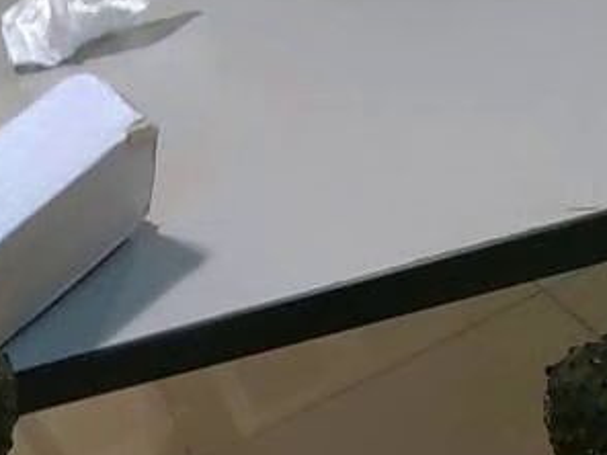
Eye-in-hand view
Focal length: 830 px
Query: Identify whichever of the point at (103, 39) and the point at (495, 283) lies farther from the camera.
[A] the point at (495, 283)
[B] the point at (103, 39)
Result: B
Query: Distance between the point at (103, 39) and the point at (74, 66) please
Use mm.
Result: 20 mm.
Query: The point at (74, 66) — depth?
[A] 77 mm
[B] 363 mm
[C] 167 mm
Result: B
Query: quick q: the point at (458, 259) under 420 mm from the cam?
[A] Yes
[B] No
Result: A
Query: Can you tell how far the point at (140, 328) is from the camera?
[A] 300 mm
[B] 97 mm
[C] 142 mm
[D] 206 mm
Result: D
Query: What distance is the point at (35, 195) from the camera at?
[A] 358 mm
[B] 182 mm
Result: B
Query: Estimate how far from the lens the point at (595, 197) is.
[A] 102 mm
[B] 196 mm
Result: B
